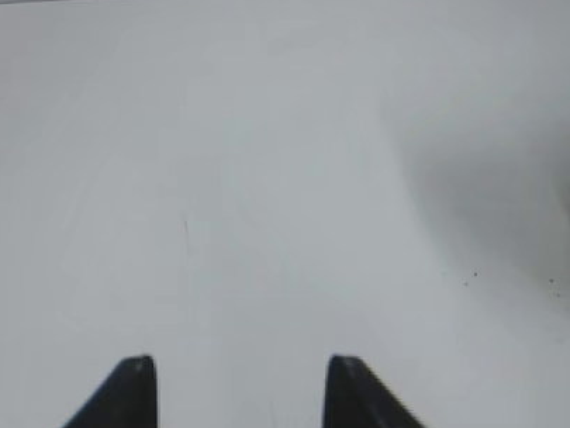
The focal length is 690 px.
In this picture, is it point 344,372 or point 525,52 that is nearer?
point 344,372

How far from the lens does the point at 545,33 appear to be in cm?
64.1

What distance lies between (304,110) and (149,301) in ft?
0.720

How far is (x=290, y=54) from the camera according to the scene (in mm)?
624

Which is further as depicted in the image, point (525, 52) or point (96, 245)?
point (525, 52)

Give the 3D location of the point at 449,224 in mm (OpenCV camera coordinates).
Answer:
(111, 7, 483)

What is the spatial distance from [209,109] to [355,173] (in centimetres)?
13.9

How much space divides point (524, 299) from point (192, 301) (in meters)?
0.204

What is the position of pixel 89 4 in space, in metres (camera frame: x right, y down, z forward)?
(-0.197, -0.211, 0.688)

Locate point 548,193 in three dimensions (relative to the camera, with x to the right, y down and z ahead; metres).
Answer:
(0.182, -0.014, 0.503)

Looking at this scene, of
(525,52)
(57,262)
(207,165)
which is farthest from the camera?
(525,52)

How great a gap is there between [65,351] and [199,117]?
23.2 cm

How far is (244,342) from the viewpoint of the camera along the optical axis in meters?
0.415

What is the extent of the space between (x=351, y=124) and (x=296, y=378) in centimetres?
23.2

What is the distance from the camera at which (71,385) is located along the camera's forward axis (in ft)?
1.289

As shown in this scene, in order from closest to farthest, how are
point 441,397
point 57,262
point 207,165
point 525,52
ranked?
point 441,397
point 57,262
point 207,165
point 525,52

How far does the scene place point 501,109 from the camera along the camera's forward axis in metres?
0.568

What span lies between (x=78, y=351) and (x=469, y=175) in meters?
0.300

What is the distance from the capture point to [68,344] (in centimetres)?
41.2

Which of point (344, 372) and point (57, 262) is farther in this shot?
point (57, 262)

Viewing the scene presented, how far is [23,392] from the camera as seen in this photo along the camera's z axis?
1.278ft

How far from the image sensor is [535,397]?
0.396 metres

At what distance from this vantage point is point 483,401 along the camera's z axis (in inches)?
15.48
